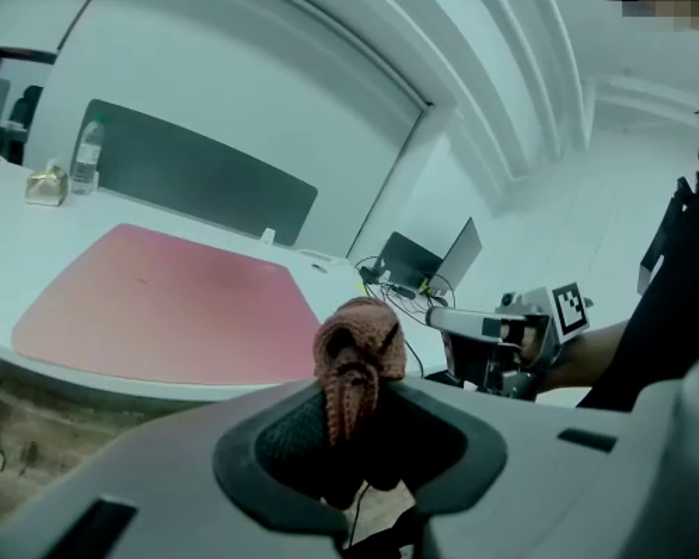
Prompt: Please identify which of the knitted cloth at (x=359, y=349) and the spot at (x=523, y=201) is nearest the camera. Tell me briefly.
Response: The knitted cloth at (x=359, y=349), I think.

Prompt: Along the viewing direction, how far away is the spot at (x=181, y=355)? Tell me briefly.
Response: 20.1 centimeters from the camera.

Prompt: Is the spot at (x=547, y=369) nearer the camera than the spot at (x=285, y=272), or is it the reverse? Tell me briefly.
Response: the spot at (x=547, y=369)

